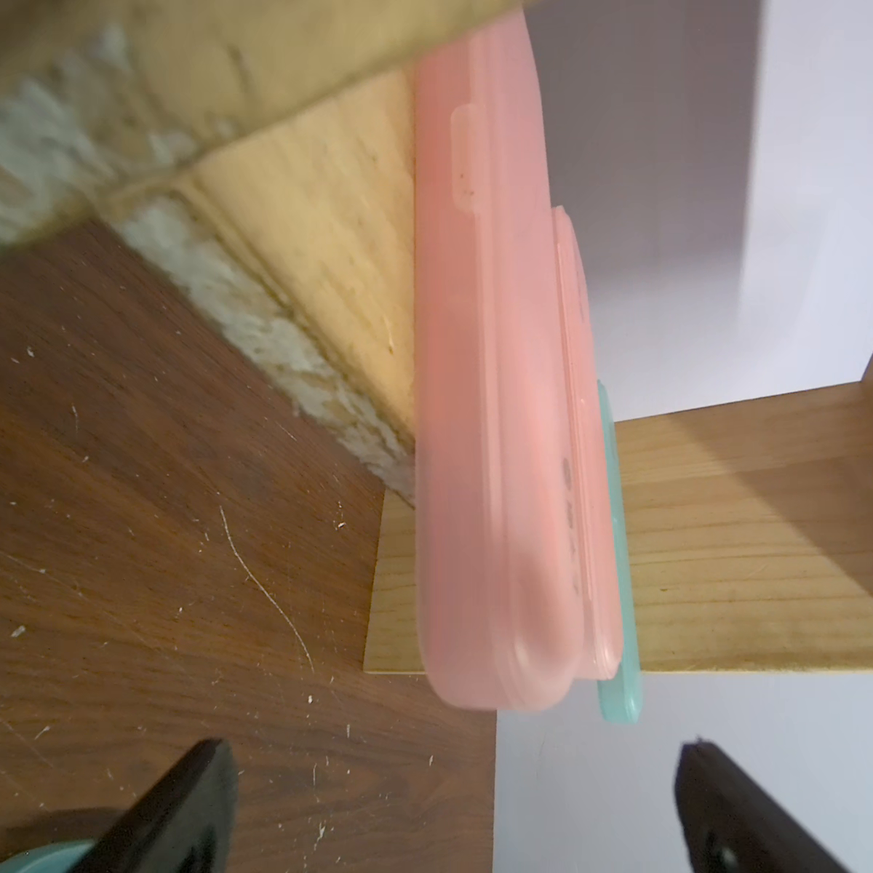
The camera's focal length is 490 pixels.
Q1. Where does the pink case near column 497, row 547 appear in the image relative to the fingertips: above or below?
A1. Above.

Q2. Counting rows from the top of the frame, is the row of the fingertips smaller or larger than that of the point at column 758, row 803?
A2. Smaller.

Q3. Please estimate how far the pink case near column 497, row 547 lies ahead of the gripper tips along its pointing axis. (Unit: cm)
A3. 1.3 cm forward.

